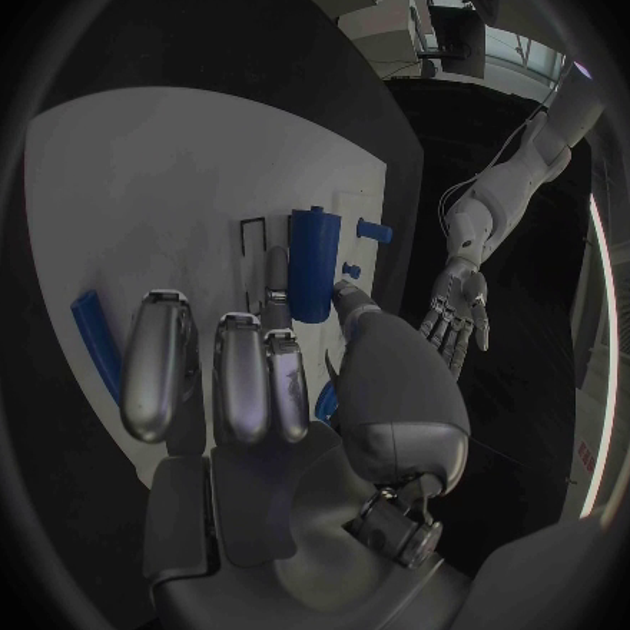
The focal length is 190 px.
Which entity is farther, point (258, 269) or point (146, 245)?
point (258, 269)

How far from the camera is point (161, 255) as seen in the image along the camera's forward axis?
82 mm

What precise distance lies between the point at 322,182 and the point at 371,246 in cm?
15.8

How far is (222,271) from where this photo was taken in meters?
0.116

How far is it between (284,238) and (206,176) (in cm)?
6.9

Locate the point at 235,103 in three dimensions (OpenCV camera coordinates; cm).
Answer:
(-5.0, -10.7, 8.7)

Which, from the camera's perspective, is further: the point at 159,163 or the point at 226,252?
the point at 226,252

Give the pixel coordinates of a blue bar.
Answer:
(95, 344)

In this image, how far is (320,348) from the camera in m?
0.253

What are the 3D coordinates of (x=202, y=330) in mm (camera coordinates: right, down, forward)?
(-74, 8, 114)

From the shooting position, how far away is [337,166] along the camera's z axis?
0.587 feet

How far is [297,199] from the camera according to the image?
0.150 metres

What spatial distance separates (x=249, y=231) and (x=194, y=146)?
0.184ft

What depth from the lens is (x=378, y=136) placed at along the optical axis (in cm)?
23.8

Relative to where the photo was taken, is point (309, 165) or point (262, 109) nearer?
point (262, 109)

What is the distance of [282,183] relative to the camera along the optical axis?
0.441ft

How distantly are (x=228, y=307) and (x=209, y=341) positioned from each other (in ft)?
0.077

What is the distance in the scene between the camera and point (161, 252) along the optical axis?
82 mm
